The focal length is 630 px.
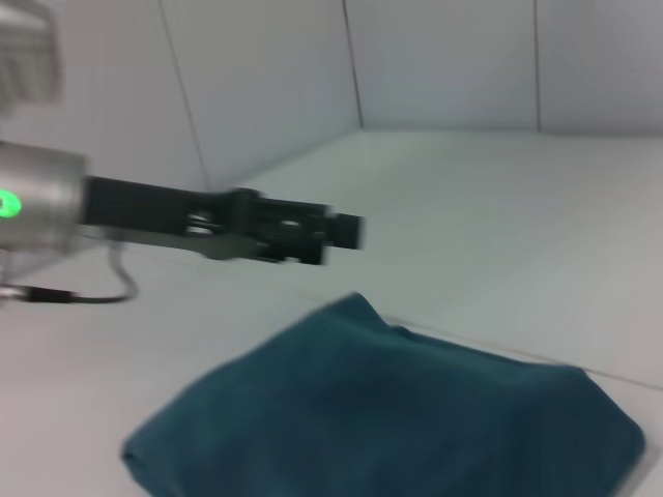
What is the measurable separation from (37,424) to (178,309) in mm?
190

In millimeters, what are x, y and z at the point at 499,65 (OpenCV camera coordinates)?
(265, -302, 1030)

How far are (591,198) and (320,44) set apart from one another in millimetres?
642

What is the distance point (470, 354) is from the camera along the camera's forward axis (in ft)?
1.624

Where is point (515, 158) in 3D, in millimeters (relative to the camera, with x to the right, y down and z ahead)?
(266, -137, 943)

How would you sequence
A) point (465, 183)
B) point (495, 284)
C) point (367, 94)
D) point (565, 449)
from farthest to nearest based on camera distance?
point (367, 94), point (465, 183), point (495, 284), point (565, 449)

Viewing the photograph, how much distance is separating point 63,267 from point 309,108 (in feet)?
1.804

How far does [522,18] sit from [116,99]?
622mm

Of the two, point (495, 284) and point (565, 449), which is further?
point (495, 284)

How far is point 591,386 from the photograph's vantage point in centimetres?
42.7

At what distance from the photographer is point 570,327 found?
0.504m

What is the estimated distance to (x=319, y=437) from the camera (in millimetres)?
429

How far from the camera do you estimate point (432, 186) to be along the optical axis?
0.894 metres

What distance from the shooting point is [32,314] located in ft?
2.384

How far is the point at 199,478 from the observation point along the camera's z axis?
0.414 meters

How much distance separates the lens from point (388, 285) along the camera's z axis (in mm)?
631

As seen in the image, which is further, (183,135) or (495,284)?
(183,135)

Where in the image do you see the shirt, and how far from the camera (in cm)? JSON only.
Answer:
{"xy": [394, 415], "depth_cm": 43.9}
